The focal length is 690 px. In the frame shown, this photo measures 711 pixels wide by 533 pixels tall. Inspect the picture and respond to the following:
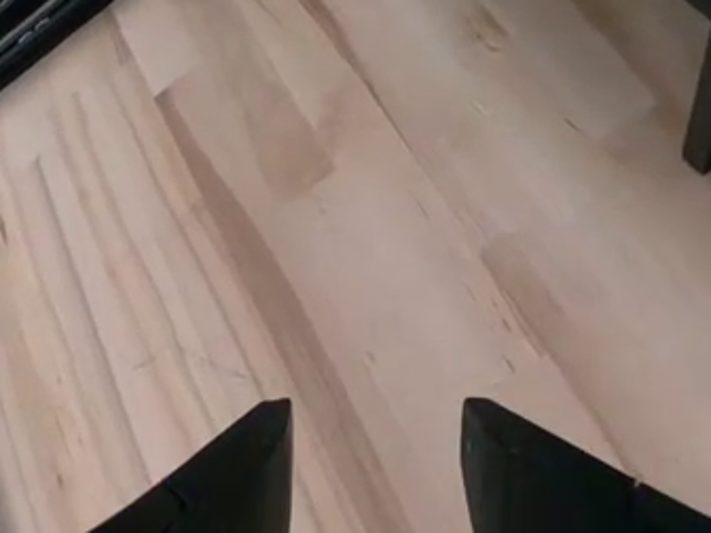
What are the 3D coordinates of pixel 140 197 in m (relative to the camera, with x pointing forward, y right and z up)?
(0.512, -0.162, 0.051)

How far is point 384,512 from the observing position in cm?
38.3

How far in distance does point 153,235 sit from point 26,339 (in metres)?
0.129

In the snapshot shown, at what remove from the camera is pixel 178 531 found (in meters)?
0.062

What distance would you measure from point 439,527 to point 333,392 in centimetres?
10.0

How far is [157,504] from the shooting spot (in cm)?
6.8

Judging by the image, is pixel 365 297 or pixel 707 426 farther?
pixel 365 297

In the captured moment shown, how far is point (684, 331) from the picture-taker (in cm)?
36.6

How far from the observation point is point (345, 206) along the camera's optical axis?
1.490ft

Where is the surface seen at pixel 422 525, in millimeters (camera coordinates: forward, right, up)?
(375, 37, -144)

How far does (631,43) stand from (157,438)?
1.267 feet

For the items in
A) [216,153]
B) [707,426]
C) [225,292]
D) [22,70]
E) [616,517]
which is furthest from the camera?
[22,70]

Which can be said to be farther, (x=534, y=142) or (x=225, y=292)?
(x=225, y=292)

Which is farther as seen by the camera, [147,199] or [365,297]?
[147,199]

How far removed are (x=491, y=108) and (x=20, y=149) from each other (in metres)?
0.391

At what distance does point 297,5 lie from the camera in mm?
520

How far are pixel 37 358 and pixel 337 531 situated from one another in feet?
0.876

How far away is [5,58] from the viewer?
0.589 m

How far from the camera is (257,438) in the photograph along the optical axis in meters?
0.087

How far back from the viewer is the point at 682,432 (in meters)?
0.350

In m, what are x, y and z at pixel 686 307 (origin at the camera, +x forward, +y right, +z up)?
(0.369, 0.174, -0.022)

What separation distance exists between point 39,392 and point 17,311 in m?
0.071

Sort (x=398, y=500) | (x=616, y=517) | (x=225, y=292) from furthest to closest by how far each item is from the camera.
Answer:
(x=225, y=292), (x=398, y=500), (x=616, y=517)
